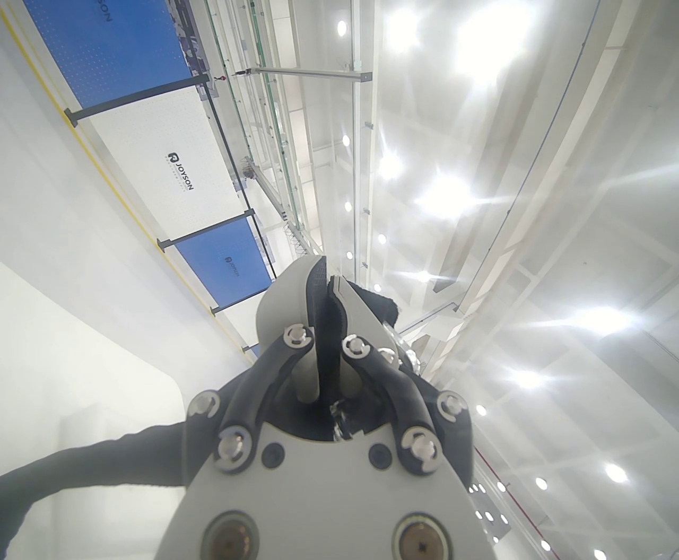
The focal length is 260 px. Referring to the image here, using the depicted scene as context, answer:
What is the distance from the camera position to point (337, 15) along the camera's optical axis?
3581 mm

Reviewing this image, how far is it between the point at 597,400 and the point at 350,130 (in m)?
6.127

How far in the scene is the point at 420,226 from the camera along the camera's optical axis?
477.9 cm

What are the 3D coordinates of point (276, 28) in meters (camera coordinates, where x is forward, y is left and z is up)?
(4.537, 1.025, 4.775)

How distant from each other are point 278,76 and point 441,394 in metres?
6.946

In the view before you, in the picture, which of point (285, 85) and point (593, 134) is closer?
point (593, 134)

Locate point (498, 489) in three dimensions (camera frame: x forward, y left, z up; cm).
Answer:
(632.1, -451.1, -561.3)

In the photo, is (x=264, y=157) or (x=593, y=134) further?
(x=264, y=157)

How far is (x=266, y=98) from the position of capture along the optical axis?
5790 millimetres

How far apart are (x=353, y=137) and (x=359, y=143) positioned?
180 millimetres

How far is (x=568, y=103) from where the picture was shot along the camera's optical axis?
2.391m

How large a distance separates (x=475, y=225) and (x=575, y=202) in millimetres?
1299

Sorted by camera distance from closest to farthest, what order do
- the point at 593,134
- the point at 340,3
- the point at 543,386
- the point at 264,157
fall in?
the point at 593,134
the point at 340,3
the point at 543,386
the point at 264,157

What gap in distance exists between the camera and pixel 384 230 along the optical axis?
5621 millimetres

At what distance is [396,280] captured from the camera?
611.0 cm

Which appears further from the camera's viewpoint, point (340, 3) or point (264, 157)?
point (264, 157)

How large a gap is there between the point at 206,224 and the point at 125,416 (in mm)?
3203

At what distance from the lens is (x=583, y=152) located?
265.3 cm

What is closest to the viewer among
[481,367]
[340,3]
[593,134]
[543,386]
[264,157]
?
[593,134]

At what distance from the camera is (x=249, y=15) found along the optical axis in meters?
4.563

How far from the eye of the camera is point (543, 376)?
4222 millimetres

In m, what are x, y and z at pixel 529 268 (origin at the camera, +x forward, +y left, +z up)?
(3.754, -3.042, 0.176)

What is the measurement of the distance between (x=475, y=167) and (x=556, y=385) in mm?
3866
